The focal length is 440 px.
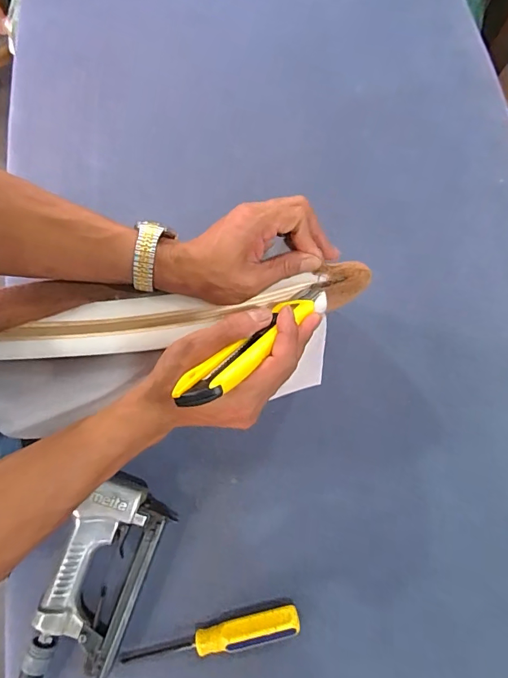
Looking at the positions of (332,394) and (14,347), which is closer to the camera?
(14,347)

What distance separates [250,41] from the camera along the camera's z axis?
70.3cm

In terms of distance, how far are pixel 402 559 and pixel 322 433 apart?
0.559 ft

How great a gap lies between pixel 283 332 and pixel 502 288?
1.387ft

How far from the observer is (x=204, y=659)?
0.485m

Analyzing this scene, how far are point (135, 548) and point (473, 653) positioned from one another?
0.399 metres

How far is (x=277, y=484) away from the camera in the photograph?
0.532 m

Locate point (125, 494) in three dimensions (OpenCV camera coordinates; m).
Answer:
(-0.146, 0.176, 0.496)

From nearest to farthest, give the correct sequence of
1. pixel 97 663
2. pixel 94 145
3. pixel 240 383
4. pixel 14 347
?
pixel 240 383 < pixel 14 347 < pixel 97 663 < pixel 94 145

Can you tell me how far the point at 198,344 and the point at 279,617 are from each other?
1.123 ft

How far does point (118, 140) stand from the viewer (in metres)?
0.688

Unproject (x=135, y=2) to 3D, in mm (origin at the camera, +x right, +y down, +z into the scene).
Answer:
(-198, -563, 730)

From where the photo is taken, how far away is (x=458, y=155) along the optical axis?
636 mm

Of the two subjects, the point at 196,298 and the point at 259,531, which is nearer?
the point at 196,298

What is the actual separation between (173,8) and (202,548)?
0.826m

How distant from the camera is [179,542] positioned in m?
0.527

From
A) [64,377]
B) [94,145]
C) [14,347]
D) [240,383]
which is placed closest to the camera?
[240,383]

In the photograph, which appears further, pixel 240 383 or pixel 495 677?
pixel 495 677

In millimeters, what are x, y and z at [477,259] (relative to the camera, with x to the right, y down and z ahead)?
(309, -110, 601)

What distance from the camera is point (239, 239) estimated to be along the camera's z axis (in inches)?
13.41

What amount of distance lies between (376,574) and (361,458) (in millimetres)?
131

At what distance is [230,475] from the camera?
0.535 m

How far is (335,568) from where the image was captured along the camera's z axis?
20.08 inches
